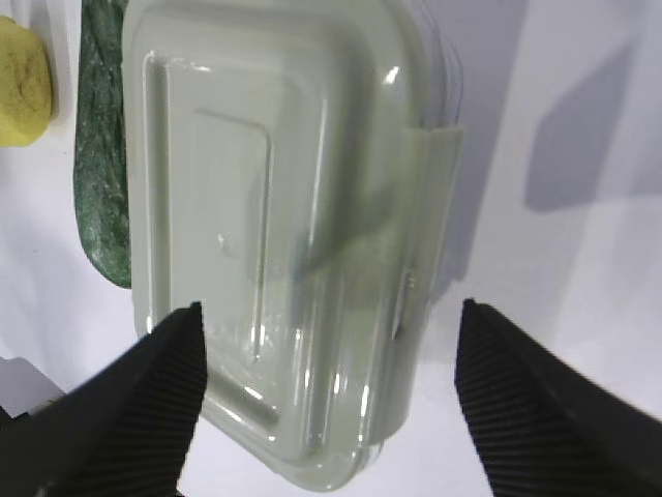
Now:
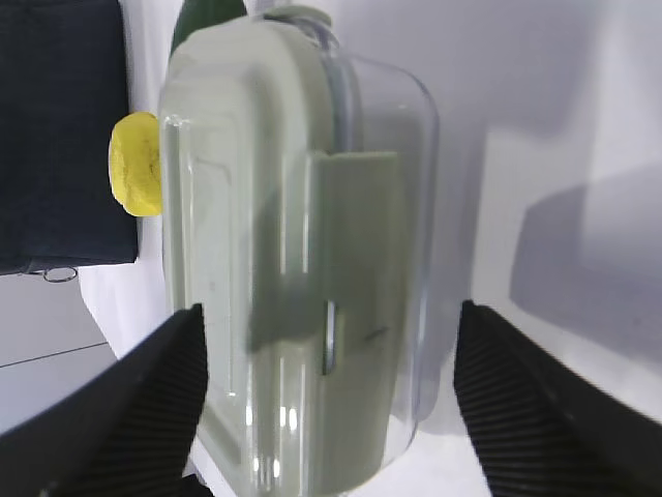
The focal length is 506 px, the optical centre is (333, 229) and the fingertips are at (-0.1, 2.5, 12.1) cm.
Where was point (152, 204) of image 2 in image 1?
[24, 134]
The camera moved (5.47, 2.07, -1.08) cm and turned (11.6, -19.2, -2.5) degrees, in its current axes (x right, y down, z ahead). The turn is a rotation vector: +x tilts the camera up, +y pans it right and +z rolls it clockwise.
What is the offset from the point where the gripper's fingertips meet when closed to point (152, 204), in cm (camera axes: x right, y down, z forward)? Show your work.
Match in image 1: (24, 134)
Lens distortion: small
With the camera's turn undone = (24, 134) rotated by (-11.6, 19.2, 2.5) degrees = (229, 236)
Disparity in x = 229 - 152 = 77 px
Pixels from centre = 229 - 333 = -104 px
Depth = (focal length * move right - pixels from centre * move ahead) / disparity = (506 * 5.47 - (-104) * (-1.08)) / 77 = (2767.82 - 112.32) / 77 = 2655.5 / 77 = 34.5 cm
Right of the camera = (x - centre x) * depth / focal length = (152 - 333) * 34.5 / 506 = -12.3 cm
Down from the camera = (y - centre y) * depth / focal length = (204 - 229) * 34.5 / 506 = -1.7 cm
From the fingertips = (right, down, depth) - fingertips = (-12.3, -1.7, 34.5) - (-0.1, 2.5, 12.1) = (-12.2, -4.2, 22.4) cm
Between the fingers? no
